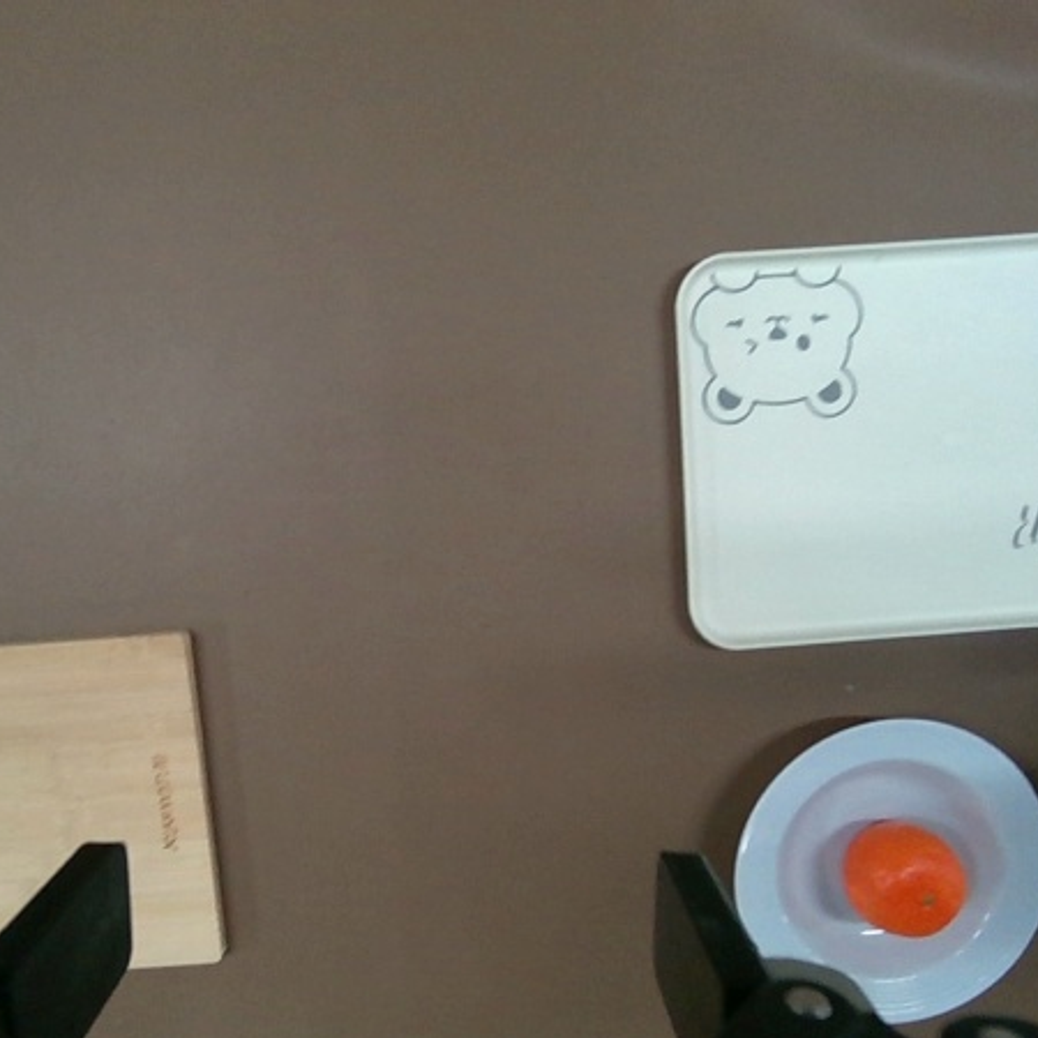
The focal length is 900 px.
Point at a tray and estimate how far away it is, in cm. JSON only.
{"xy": [933, 425], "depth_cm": 60.7}
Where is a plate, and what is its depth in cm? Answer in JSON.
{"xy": [921, 771], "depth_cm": 62.1}
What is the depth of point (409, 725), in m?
0.63
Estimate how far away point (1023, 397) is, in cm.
60.6
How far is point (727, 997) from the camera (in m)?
0.11
